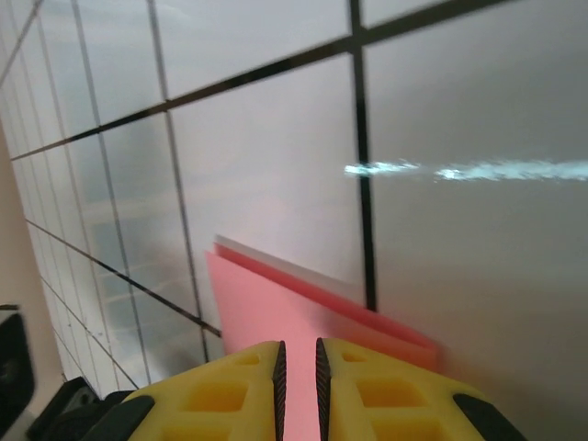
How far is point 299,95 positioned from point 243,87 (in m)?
0.025

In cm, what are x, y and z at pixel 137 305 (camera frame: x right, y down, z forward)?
(-10.6, 5.5, 24.5)

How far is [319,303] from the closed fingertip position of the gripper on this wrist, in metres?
0.020

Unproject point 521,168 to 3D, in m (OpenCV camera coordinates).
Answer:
(0.040, -0.010, 0.062)

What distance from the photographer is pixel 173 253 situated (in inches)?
7.11

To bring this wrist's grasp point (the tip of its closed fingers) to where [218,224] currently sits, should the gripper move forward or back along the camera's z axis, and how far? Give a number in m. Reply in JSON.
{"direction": "forward", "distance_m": 0.049}

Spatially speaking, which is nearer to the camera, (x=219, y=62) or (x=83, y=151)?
(x=219, y=62)

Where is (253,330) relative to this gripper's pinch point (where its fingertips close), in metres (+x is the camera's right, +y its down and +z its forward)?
(-0.018, 0.006, 0.047)

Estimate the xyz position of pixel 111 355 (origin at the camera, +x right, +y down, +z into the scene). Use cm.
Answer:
(-17.3, 12.4, 34.2)

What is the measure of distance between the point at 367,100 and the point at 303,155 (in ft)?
0.082

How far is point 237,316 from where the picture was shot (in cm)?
14.6

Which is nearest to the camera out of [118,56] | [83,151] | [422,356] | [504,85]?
[504,85]

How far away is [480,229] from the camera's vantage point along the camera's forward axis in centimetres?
7.0

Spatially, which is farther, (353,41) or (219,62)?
(219,62)

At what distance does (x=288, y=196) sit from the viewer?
10.9cm

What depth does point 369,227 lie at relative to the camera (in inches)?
3.50

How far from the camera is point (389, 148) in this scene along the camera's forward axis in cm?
8.0

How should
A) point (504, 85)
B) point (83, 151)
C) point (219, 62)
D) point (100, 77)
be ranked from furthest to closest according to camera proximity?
point (83, 151) > point (100, 77) > point (219, 62) > point (504, 85)

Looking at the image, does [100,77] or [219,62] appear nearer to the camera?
[219,62]

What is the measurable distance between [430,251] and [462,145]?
2.3 centimetres

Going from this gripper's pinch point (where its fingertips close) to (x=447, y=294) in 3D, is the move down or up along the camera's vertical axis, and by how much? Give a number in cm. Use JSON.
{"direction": "up", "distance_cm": 1.9}

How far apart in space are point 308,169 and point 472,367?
0.062 m

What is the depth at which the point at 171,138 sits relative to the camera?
0.156 m

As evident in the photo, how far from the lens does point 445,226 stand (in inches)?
2.94

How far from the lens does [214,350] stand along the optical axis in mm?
170

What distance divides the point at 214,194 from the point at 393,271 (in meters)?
0.079

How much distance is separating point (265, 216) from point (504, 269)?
7.2 centimetres
